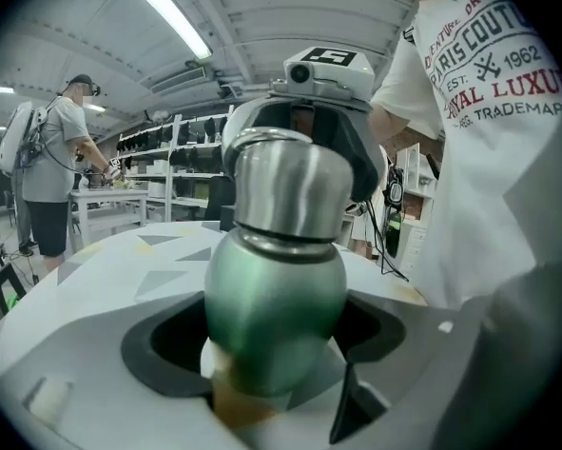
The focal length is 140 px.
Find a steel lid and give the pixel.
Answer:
[288,187]

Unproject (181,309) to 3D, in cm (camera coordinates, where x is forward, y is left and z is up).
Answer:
(6.9, 6.1, -5.4)

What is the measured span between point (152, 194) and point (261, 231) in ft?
9.605

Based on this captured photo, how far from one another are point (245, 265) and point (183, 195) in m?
2.889

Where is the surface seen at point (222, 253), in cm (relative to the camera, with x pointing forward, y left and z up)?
(7.6, 3.3, -1.6)

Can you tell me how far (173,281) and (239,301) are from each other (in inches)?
5.82

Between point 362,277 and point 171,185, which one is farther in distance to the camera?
point 171,185

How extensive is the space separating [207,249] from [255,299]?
23.3 centimetres

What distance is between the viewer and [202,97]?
1.894 m

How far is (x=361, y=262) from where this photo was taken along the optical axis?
0.310 m

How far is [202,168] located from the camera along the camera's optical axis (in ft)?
6.374

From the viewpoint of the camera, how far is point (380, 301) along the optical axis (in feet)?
0.273

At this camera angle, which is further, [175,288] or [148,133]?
[148,133]

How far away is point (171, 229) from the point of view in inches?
12.90

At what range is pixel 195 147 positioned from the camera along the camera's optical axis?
5.544ft

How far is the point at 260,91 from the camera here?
1.801 m

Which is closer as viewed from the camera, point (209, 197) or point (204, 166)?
point (209, 197)

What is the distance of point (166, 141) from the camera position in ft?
6.027
